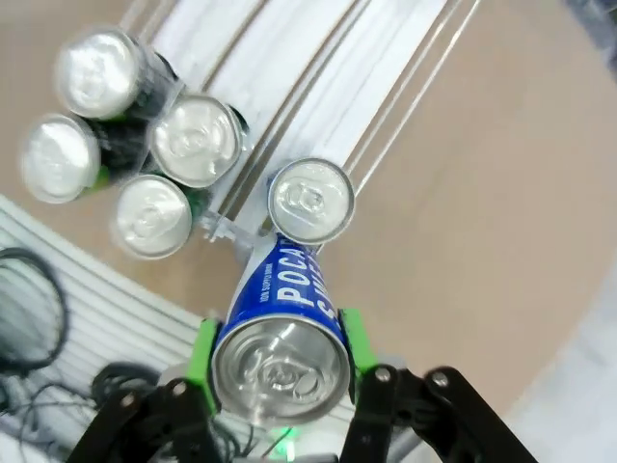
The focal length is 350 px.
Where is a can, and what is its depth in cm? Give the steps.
Location: (311, 198)
Endpoints: (267, 201), (354, 201)
Apparent span = 354 - 267 = 87 px
Real span ≈ 5.1 cm
Depth = focal length × real span / apparent span = 350 × 5.1 / 87 = 20.5 cm
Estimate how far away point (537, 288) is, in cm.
42.3
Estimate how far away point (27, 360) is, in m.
0.495
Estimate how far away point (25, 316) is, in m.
0.474
